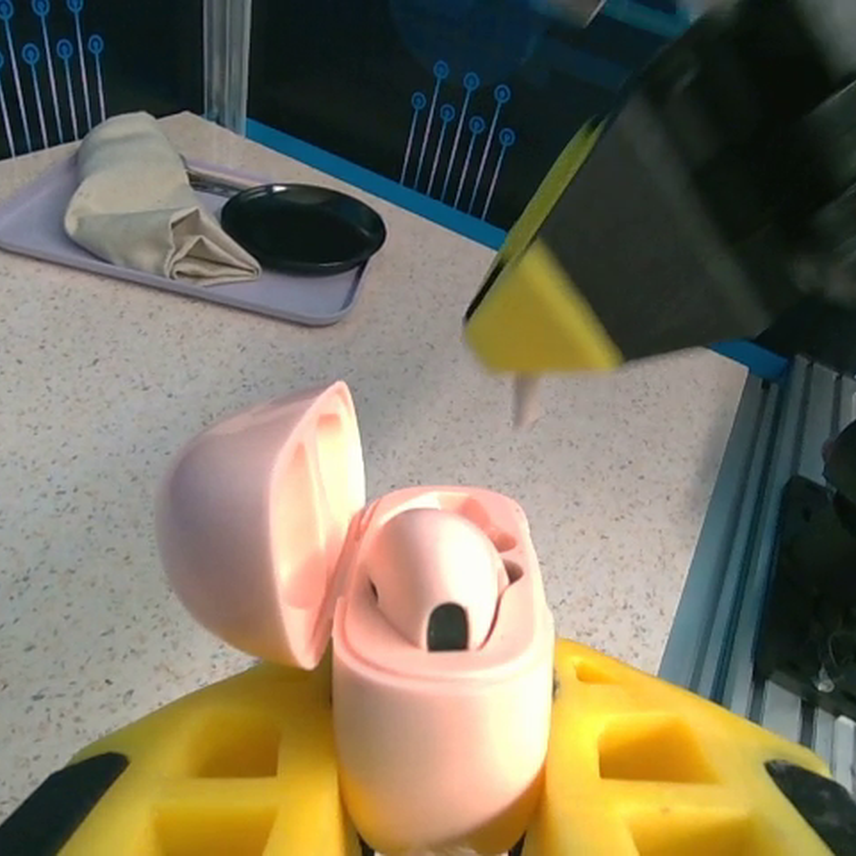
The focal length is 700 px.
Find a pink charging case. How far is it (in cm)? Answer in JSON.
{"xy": [443, 669], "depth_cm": 5.5}
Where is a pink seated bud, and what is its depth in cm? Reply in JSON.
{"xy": [434, 591], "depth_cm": 5.6}
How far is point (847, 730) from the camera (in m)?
0.391
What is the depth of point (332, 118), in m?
0.824
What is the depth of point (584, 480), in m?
0.500
